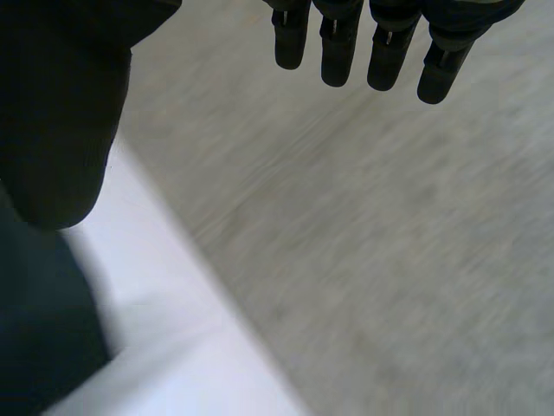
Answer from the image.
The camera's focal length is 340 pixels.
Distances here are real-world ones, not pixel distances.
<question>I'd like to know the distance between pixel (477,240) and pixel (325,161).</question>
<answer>0.271m</answer>
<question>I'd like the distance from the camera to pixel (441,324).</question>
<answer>0.537m</answer>
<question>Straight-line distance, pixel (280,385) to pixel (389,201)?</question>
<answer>0.364m</answer>
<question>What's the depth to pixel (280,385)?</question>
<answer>0.582m</answer>
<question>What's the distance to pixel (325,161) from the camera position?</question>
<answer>0.602m</answer>
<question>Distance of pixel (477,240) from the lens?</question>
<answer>0.525m</answer>
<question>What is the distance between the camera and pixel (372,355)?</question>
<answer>0.565m</answer>
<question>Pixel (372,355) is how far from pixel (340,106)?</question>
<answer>0.428m</answer>
